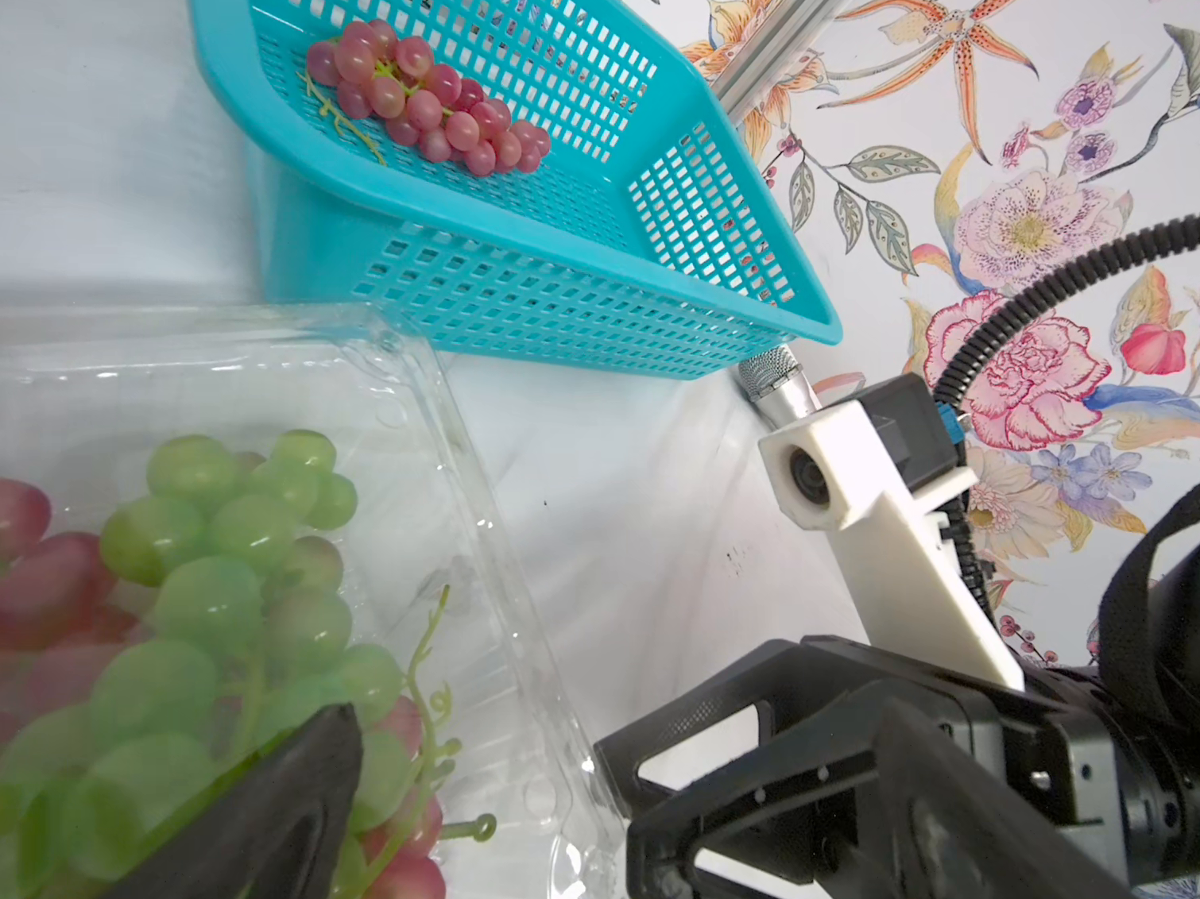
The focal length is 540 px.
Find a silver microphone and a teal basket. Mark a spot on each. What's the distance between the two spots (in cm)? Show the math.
Silver microphone: pixel (772, 379), depth ≈ 43.2 cm
Teal basket: pixel (671, 206), depth ≈ 43.3 cm
Difference across the image ≈ 15.4 cm
Depth difference = 43.3 - 43.2 = 0.1 cm
Total distance = √(difference across the image² + depth difference²) = √(15.4² + 0.1²) = 15.4 cm
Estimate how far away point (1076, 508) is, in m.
0.500
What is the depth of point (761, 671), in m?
0.166
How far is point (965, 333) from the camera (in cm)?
53.7
